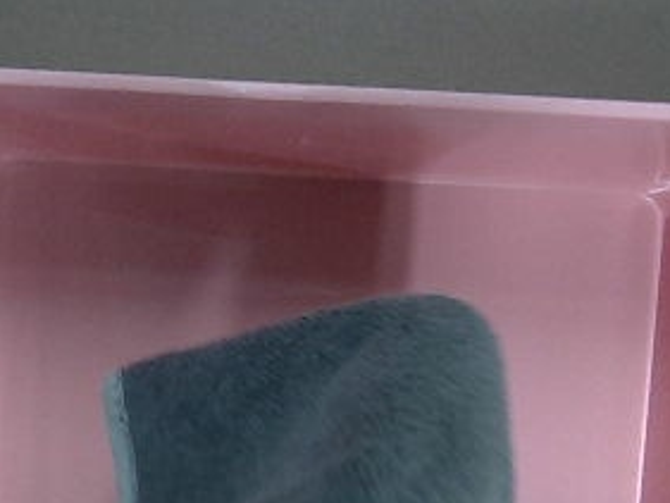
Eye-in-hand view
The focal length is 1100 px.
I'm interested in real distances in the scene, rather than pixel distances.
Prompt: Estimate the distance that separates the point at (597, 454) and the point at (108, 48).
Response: Approx. 21.1 centimeters

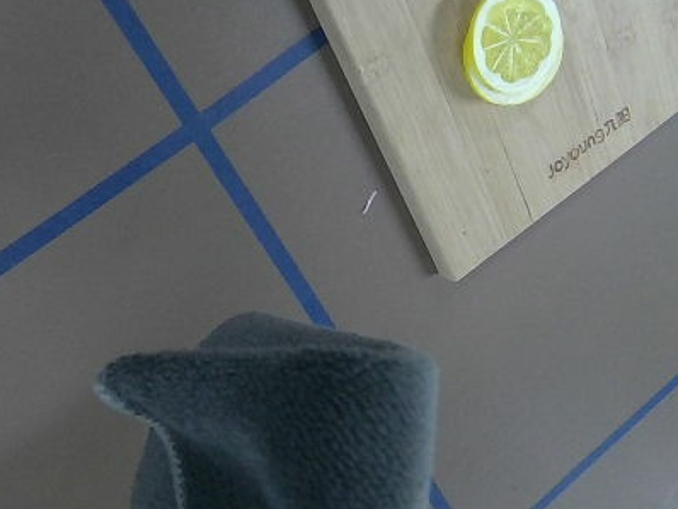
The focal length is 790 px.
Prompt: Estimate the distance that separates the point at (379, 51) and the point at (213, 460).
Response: Approx. 29.7 centimeters

